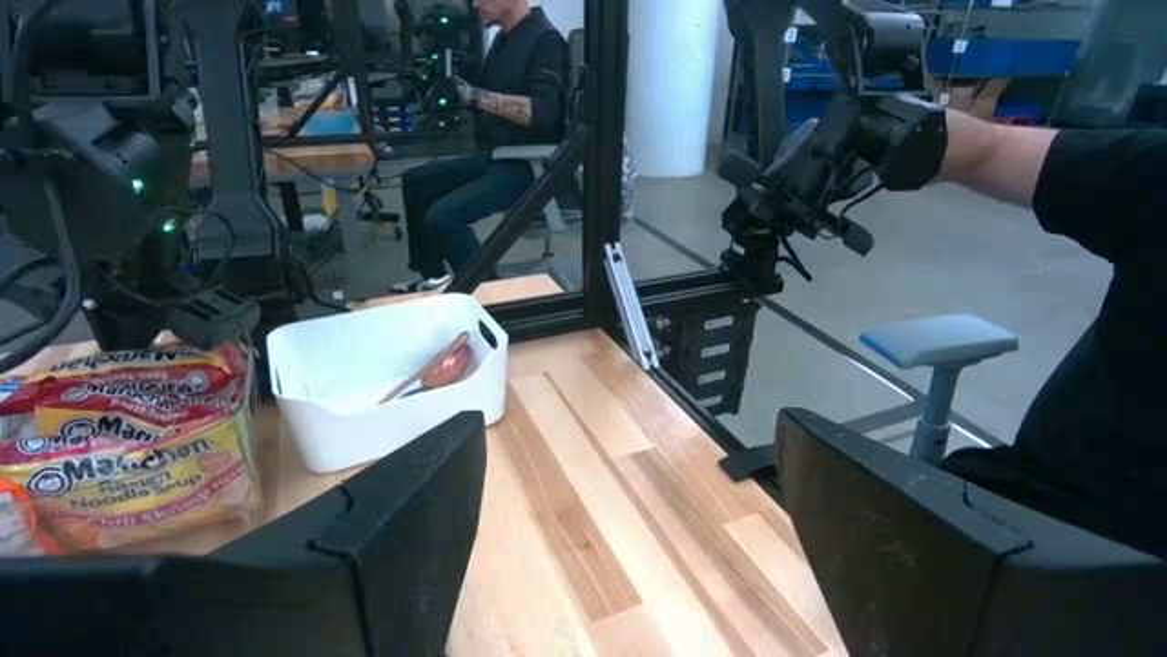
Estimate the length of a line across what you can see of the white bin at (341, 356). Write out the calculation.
Physical size ≈ 19.1 cm
Edge pixels: (279, 406), (505, 349)
Size in the image = sqrt((505 - 279)^2 + (406 - 349)^2) = 233 px
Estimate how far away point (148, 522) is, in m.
0.412
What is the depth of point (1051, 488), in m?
0.698
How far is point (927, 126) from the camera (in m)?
0.533
